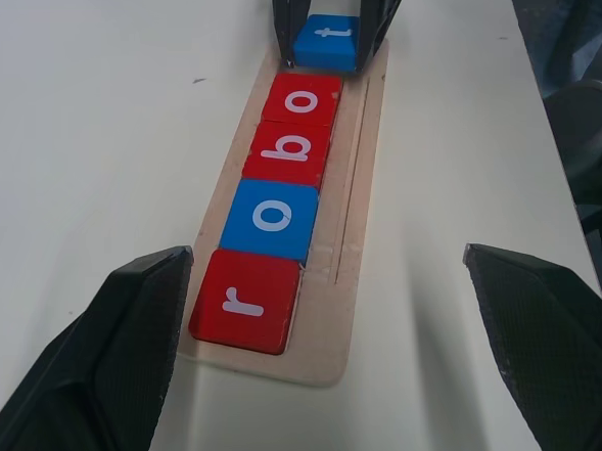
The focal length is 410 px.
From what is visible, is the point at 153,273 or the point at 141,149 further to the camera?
the point at 141,149

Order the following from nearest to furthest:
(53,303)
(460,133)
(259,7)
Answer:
(53,303)
(460,133)
(259,7)

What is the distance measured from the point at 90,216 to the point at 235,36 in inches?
4.72

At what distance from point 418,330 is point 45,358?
107 millimetres

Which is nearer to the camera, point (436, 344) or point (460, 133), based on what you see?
point (436, 344)

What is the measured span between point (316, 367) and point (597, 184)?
293mm

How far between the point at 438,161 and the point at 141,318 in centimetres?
13.4

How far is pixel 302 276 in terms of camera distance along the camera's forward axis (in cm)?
13.4

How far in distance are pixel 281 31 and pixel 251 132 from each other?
0.05 meters

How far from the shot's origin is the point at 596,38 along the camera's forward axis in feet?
2.77

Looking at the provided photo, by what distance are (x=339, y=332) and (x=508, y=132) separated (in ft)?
0.39

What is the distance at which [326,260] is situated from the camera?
5.52 inches

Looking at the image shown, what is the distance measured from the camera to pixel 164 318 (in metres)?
0.08

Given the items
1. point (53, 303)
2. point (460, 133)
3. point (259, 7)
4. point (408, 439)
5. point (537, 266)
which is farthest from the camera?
point (259, 7)

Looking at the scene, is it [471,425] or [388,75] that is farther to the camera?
[388,75]

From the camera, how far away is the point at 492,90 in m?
0.19

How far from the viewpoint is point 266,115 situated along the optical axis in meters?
0.17

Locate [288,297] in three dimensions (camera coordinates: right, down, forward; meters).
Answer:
(-0.004, 0.022, 0.126)

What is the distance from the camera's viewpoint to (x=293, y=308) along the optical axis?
0.423 feet

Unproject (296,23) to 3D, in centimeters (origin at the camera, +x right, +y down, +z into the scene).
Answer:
(-0.2, -9.4, 18.4)

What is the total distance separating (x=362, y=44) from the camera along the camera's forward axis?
178mm

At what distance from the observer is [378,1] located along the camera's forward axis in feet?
0.55

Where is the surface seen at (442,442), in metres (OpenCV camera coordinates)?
(0.041, 0.063, 0.117)
